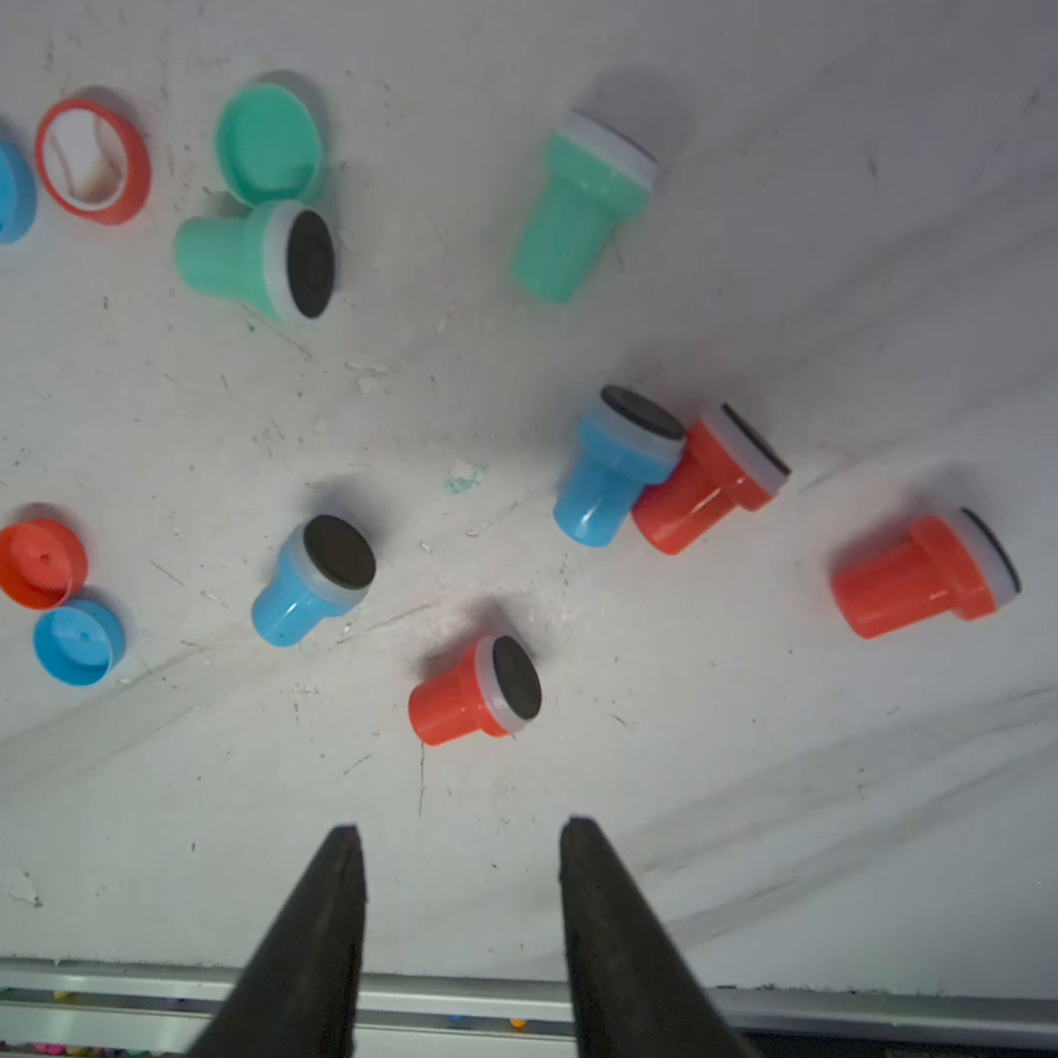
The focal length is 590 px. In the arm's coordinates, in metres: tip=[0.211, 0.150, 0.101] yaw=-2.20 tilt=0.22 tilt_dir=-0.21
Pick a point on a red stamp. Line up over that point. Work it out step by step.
Red stamp: pixel (472, 692)
Going straight down, the gripper lands at: (489, 625)
Gap right in the image ~ -0.004 m
Gap up in the image ~ -0.013 m
Image right, in the arm's axes = (cos(yaw), sin(yaw)) = (cos(-2.20), sin(-2.20)) = (-0.589, -0.808)
Image up, in the arm's axes = (-sin(yaw), cos(yaw)) = (0.808, -0.589)
Move = gap right * image right + gap up * image up = -0.004 * (-0.589, -0.808) + (-0.013) * (0.808, -0.589) = (-0.008, 0.011) m
Goal = tip + move = (0.211, 0.150) + (-0.008, 0.011) = (0.203, 0.161) m
Length of the move = sqrt((-0.008)**2 + 0.011**2) = 0.014 m
Lined up to begin with (within 0.02 m)? 0.014 < 0.02, so yes
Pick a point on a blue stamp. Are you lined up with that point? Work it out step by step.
Blue stamp: pixel (310, 582)
Going straight down, the gripper lands at: (489, 625)
Gap right in the image ~ -0.046 m
Gap up in the image ~ 0.017 m
Image right, in the arm's axes = (cos(yaw), sin(yaw)) = (cos(-2.20), sin(-2.20)) = (-0.589, -0.808)
Image up, in the arm's axes = (-sin(yaw), cos(yaw)) = (0.808, -0.589)
Move = gap right * image right + gap up * image up = -0.046 * (-0.589, -0.808) + 0.017 * (0.808, -0.589) = (0.041, 0.027) m
Goal = tip + move = (0.211, 0.150) + (0.041, 0.027) = (0.252, 0.177) m
Length of the move = sqrt(0.041**2 + 0.027**2) = 0.049 m
Lined up (within 0.02 m)? 0.049 >= 0.02, so no
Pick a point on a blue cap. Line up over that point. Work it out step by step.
Blue cap: pixel (78, 640)
Going straight down, the gripper lands at: (489, 625)
Gap right in the image ~ -0.135 m
Gap up in the image ~ -0.014 m
Image right, in the arm's axes = (cos(yaw), sin(yaw)) = (cos(-2.20), sin(-2.20)) = (-0.589, -0.808)
Image up, in the arm's axes = (-sin(yaw), cos(yaw)) = (0.808, -0.589)
Move = gap right * image right + gap up * image up = -0.135 * (-0.589, -0.808) + (-0.014) * (0.808, -0.589) = (0.068, 0.117) m
Goal = tip + move = (0.211, 0.150) + (0.068, 0.117) = (0.279, 0.267) m
Length of the move = sqrt(0.068**2 + 0.117**2) = 0.135 m
Lined up to begin with (within 0.02 m)? 0.135 >= 0.02, so no
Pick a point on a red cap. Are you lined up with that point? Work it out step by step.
Red cap: pixel (38, 564)
Going straight down, the gripper lands at: (489, 625)
Gap right in the image ~ -0.144 m
Gap up in the image ~ 0.010 m
Image right, in the arm's axes = (cos(yaw), sin(yaw)) = (cos(-2.20), sin(-2.20)) = (-0.589, -0.808)
Image up, in the arm's axes = (-sin(yaw), cos(yaw)) = (0.808, -0.589)
Move = gap right * image right + gap up * image up = -0.144 * (-0.589, -0.808) + 0.010 * (0.808, -0.589) = (0.093, 0.110) m
Goal = tip + move = (0.211, 0.150) + (0.093, 0.110) = (0.304, 0.260) m
Length of the move = sqrt(0.093**2 + 0.110**2) = 0.144 m
Lined up (within 0.02 m)? 0.144 >= 0.02, so no
